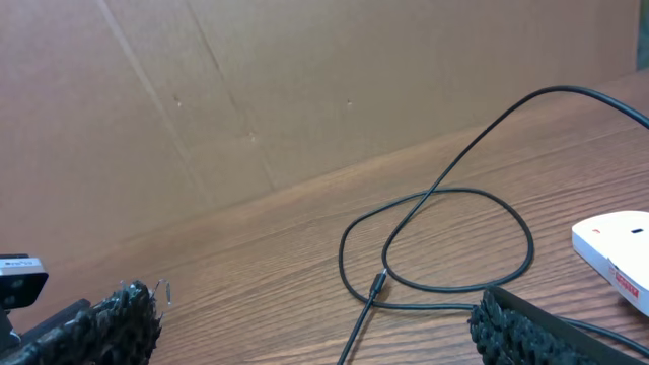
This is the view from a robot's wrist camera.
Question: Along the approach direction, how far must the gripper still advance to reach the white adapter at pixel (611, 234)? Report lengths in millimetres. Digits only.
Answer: 155

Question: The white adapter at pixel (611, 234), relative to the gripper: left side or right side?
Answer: right

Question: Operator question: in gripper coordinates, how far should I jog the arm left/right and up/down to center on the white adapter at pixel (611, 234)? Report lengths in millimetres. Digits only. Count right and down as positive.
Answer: (237, 80)

